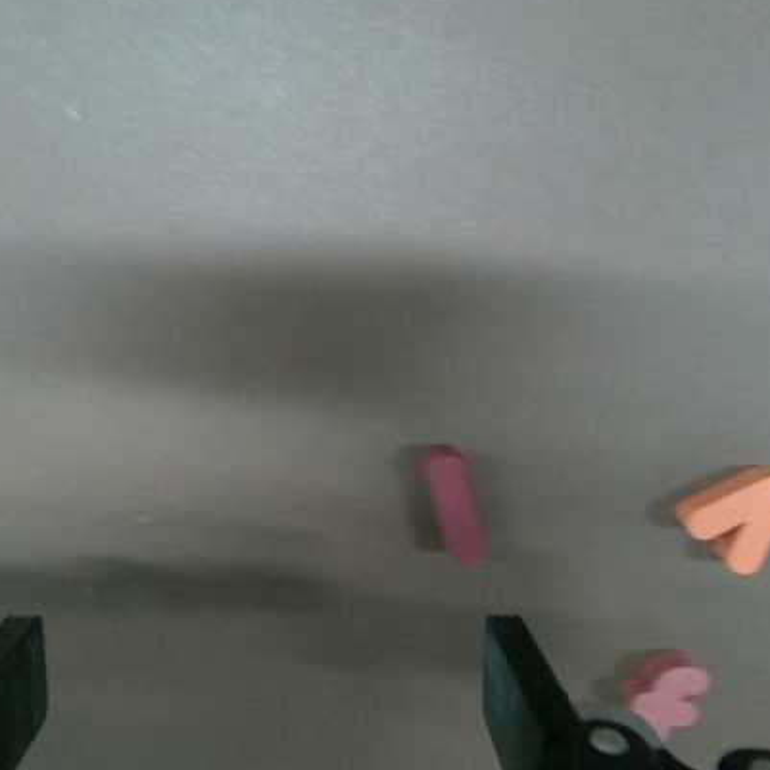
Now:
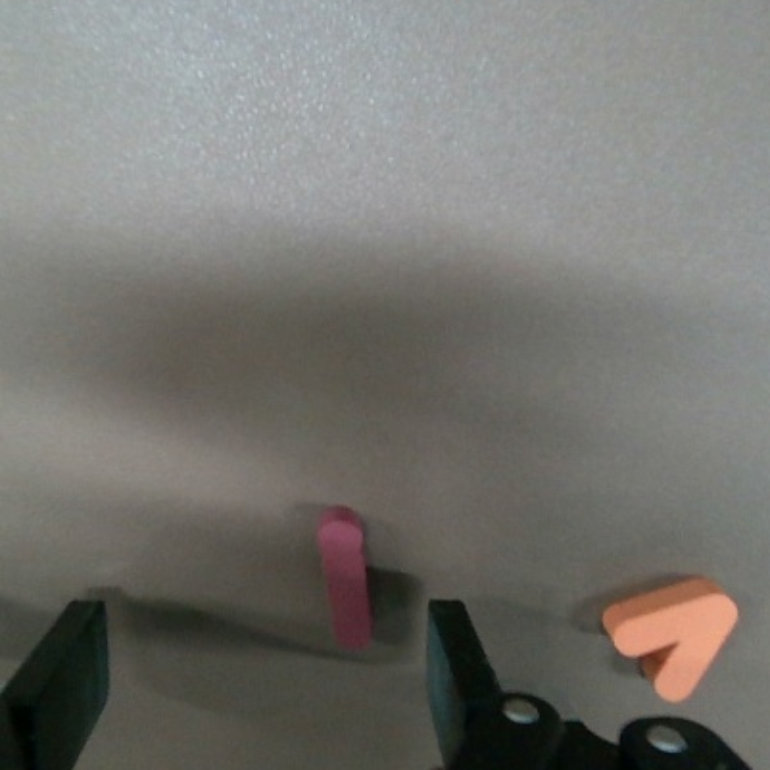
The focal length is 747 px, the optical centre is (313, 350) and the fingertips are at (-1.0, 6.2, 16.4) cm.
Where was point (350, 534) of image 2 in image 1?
[453, 467]
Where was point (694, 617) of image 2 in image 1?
[755, 500]
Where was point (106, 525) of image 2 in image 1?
[233, 489]
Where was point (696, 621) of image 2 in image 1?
[757, 503]
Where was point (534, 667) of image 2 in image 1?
[622, 561]
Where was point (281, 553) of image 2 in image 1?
[395, 489]
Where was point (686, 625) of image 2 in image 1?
[749, 507]
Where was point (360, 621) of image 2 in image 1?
[474, 538]
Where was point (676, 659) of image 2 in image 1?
[744, 538]
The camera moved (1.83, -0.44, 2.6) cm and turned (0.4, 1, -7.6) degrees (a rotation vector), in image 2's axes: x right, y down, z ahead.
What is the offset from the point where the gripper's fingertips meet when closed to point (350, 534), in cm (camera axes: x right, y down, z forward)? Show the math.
Match in image 1: (453, 467)
Lens distortion: small
Corrected for the turn = (453, 467) rotated by (-0.4, -1, 7.6) degrees = (423, 489)
Disparity in x = 423 - 350 = 73 px
Pixels from centre = 423 - 313 = 110 px
Depth = (focal length * move right - pixels from centre * move ahead) / disparity = (747 * 1.83 - 110 * 2.6) / 73 = (1367.01 - 286) / 73 = 1081.01 / 73 = 14.8 cm
Right of the camera = (x - centre x) * depth / focal length = (350 - 313) * 14.8 / 747 = 0.7 cm
Down from the camera = (y - centre y) * depth / focal length = (534 - 350) * 14.8 / 747 = 3.6 cm
Offset = (right, down, depth) - fingertips = (0.7, 3.6, 14.8) - (-1.0, 6.2, 16.4) = (1.7, -2.6, -1.6) cm
Between the fingers? no
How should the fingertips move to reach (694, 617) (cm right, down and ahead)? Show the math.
Match in image 1: (755, 500)
Lens distortion: small
Corrected for the turn = (755, 500) rotated by (-0.4, -1, 7.6) degrees = (715, 560)
Disparity in y = 560 - 617 = -57 px
Pixels from centre = 560 - 350 = 210 px
Depth = (focal length * move down - pixels from centre * move ahead) / disparity = (747 * (-0.44) - 210 * 2.6) / (-57) = (-328.68 - 546) / (-57) = -874.68 / (-57) = 15.3 cm
Right of the camera = (x - centre x) * depth / focal length = (694 - 313) * 15.3 / 747 = 7.8 cm
Down from the camera = (y - centre y) * depth / focal length = (617 - 350) * 15.3 / 747 = 5.5 cm
Offset = (right, down, depth) - fingertips = (7.8, 5.5, 15.3) - (-1.0, 6.2, 16.4) = (8.8, -0.7, -1.1) cm
Between the fingers? no
